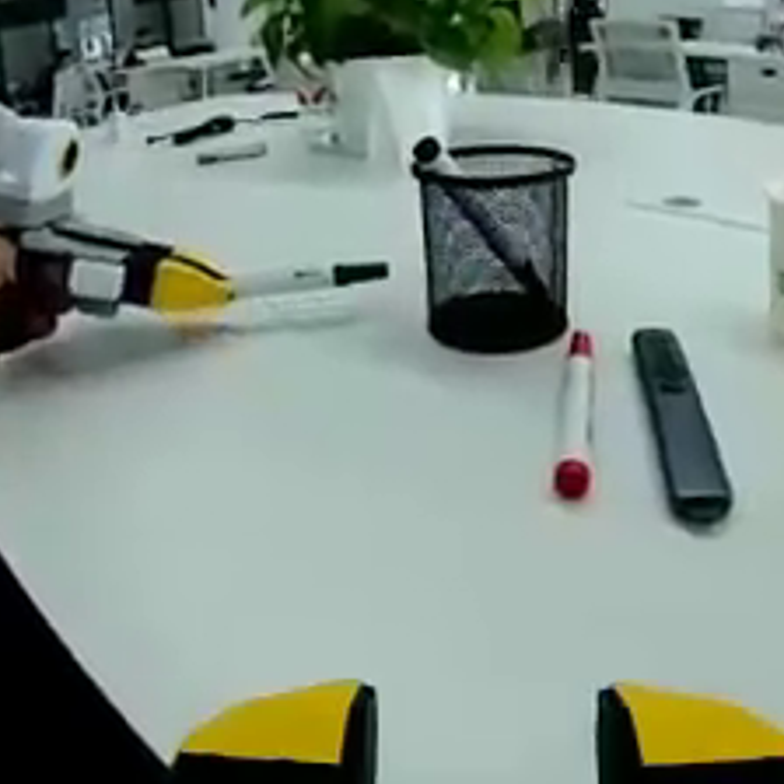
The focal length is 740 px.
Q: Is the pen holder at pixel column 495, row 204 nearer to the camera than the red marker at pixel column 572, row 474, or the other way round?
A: The red marker.
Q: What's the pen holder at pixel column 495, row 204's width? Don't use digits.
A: Seventy-four millimetres.
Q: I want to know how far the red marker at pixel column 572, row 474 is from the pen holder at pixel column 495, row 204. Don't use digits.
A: One hundred fifty millimetres.
